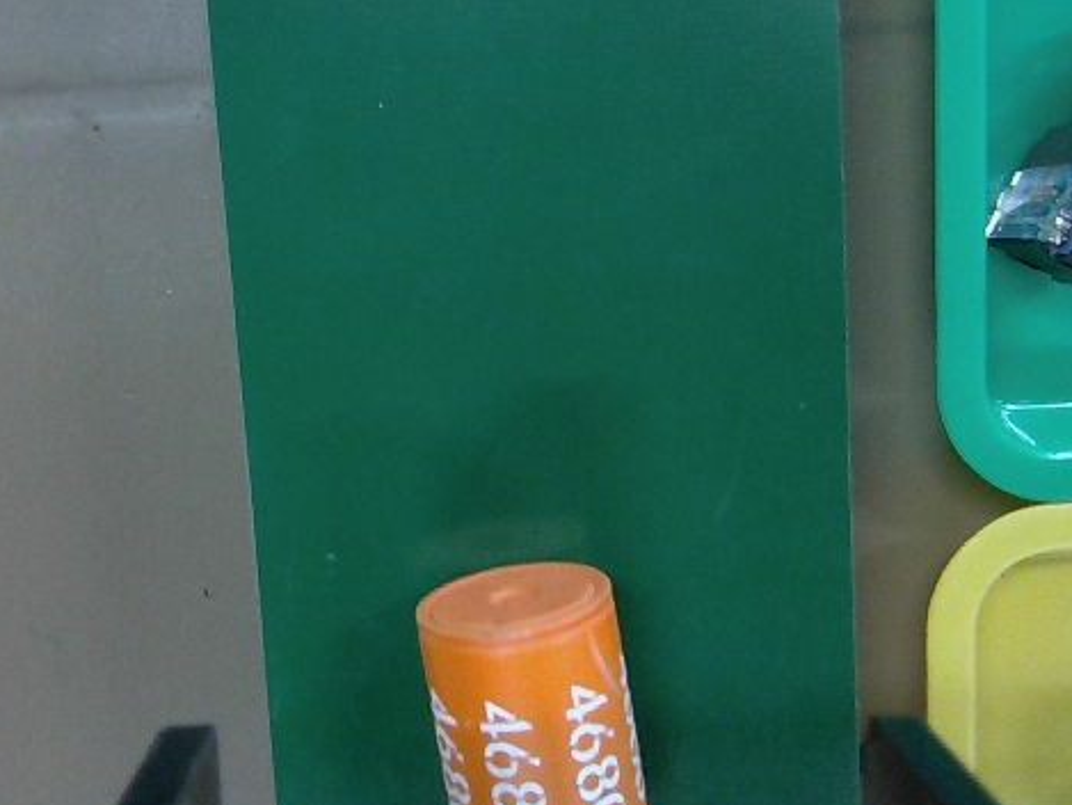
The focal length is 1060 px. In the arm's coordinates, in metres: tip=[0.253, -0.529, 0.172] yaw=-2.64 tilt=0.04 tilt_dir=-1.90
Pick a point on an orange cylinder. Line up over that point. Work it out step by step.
Orange cylinder: at (522, 639)
Where the gripper would land: (510, 639)
Offset right in the image ≈ 0.003 m
Offset up in the image ≈ 0.001 m
Image right, in the arm's axes = (cos(yaw), sin(yaw)) = (cos(-2.64), sin(-2.64)) = (-0.877, -0.481)
Image up, in the arm's axes = (-sin(yaw), cos(yaw)) = (0.481, -0.877)
Move = offset right · image right + offset up · image up = 0.003 · (-0.877, -0.481) + 0.001 · (0.481, -0.877) = (-0.002, -0.002) m
New position = tip + move = (0.253, -0.529) + (-0.002, -0.002) = (0.251, -0.531) m
Length of the move = √((-0.002)² + (-0.002)²) = 0.003 m
Lined up before moving (within 0.02 m)? 0.003 < 0.02, so yes
